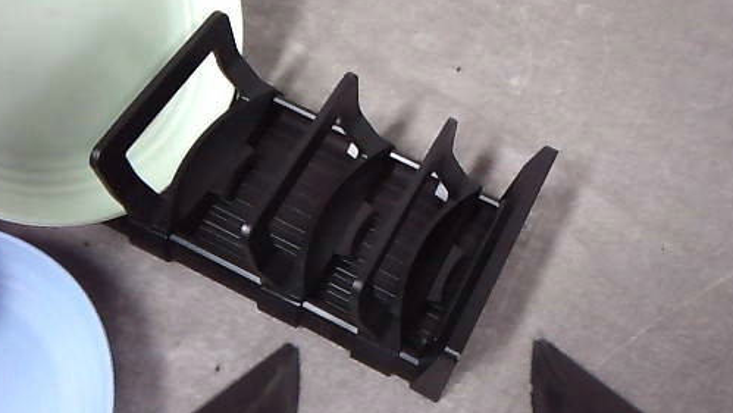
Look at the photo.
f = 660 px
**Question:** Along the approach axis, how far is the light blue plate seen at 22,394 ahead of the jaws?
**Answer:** 15.3 cm

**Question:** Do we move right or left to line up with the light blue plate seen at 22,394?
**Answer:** Left

